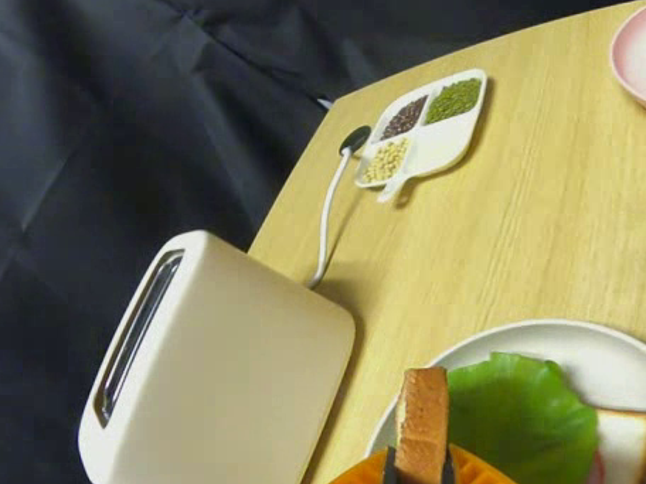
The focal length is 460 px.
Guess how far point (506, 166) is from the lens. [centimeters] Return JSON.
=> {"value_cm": 37.4}
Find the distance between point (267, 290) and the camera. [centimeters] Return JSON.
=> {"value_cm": 33.1}
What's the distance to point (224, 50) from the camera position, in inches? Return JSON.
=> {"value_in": 40.8}
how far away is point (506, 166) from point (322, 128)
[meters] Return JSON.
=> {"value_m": 0.479}
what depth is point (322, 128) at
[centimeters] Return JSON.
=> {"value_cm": 79.9}
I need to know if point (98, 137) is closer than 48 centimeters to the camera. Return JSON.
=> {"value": false}
